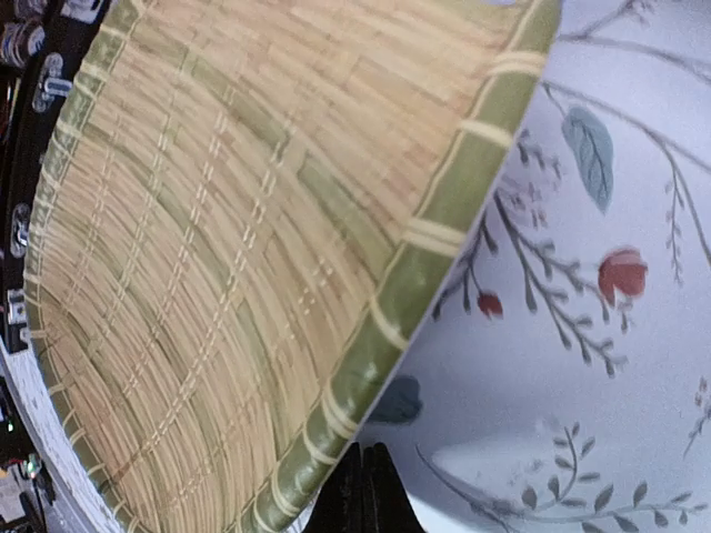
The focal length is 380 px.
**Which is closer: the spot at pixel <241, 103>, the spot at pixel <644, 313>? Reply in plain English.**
The spot at pixel <644, 313> is nearer.

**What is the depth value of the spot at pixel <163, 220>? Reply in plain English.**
Somewhere near 11.3 cm.

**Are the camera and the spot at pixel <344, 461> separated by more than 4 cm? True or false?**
True.

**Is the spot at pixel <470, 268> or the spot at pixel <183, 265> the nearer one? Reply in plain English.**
The spot at pixel <470, 268> is nearer.

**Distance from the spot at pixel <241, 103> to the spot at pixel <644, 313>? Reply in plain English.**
Approximately 11.4 cm.

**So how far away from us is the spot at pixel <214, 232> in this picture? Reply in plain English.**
Around 10.4 cm.

